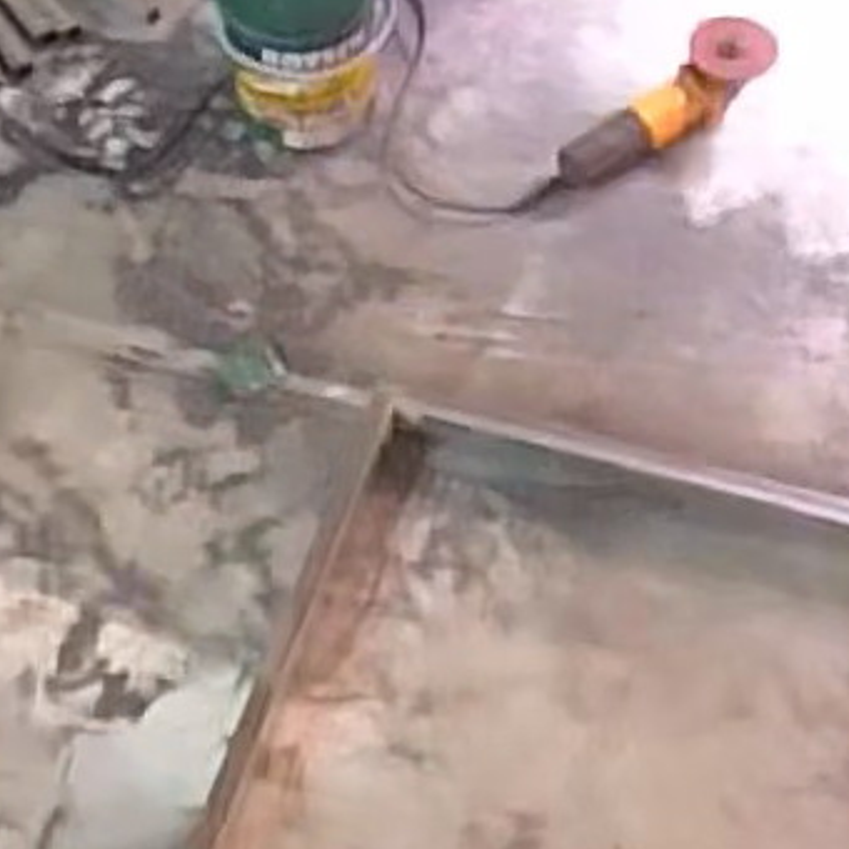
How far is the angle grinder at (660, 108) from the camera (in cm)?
173.2
